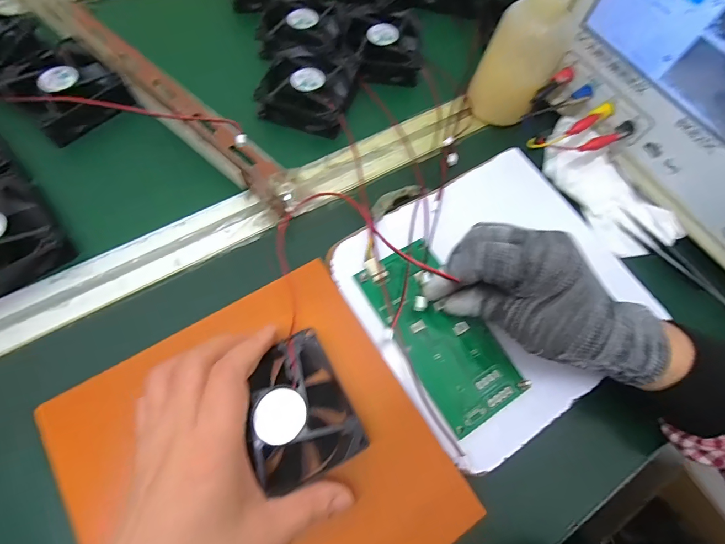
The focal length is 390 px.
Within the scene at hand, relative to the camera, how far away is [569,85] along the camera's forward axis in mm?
367

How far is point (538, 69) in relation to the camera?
332 mm

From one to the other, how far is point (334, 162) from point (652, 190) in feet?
0.940

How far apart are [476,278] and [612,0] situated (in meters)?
0.265

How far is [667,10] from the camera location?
0.929ft

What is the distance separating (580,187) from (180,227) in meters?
0.350

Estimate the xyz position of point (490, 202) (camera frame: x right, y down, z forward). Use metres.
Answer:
(0.120, -0.065, 0.361)

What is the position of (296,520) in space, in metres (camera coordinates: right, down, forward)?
(-0.034, 0.130, 0.202)

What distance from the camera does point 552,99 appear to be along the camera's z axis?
1.258ft

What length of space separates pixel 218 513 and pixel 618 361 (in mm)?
238

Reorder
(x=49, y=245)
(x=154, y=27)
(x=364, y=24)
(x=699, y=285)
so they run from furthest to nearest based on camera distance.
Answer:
(x=154, y=27)
(x=364, y=24)
(x=699, y=285)
(x=49, y=245)

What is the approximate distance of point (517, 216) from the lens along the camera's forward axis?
0.355 m

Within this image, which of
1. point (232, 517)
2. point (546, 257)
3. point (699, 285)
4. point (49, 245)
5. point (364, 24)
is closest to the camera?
point (232, 517)

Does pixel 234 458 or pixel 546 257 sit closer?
pixel 234 458

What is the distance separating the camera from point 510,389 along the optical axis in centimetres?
27.1

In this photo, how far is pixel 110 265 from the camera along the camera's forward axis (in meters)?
0.295

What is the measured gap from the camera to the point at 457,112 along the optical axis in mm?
384

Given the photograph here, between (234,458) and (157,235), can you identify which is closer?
(234,458)

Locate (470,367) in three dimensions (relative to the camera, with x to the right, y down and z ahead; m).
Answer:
(0.077, 0.068, 0.275)

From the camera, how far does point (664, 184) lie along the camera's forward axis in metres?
0.339

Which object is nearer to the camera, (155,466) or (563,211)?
(155,466)

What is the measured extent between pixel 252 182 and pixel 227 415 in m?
0.206

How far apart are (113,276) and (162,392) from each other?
133mm
